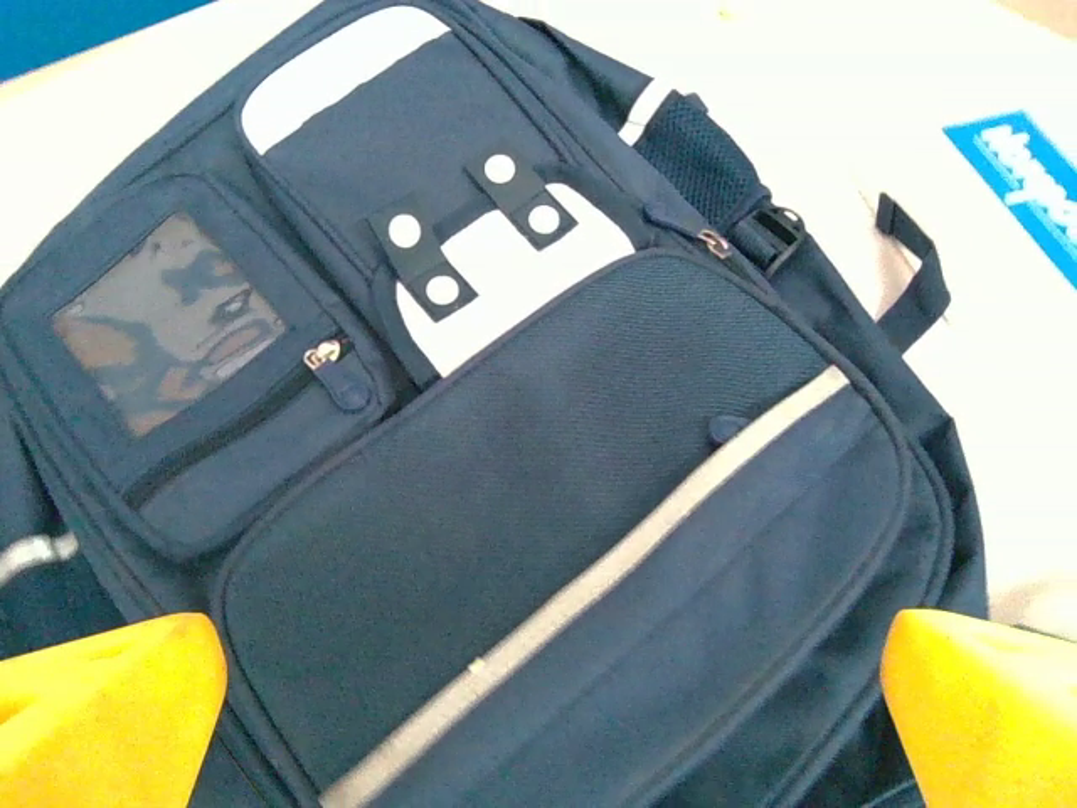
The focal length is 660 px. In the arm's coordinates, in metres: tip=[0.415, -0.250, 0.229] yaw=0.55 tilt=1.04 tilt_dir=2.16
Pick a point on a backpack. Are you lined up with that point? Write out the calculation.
Backpack: at (440, 369)
Where the gripper would land, going straight down: (578, 738)
Error right in the image: about -0.055 m
Error up in the image: about 0.142 m
Image right, in the arm's axes = (cos(yaw), sin(yaw)) = (cos(0.55), sin(0.55)) = (0.853, 0.523)
Image up, in the arm's axes = (-sin(yaw), cos(yaw)) = (-0.523, 0.853)
Move = error right * image right + error up * image up = -0.055 * (0.853, 0.523) + 0.142 * (-0.523, 0.853) = (-0.121, 0.092) m
Goal = tip + move = (0.415, -0.250) + (-0.121, 0.092) = (0.294, -0.158) m
Length of the move = sqrt((-0.121)^2 + 0.092^2) = 0.152 m
Lined up (within 0.02 m)? 0.152 >= 0.02, so no
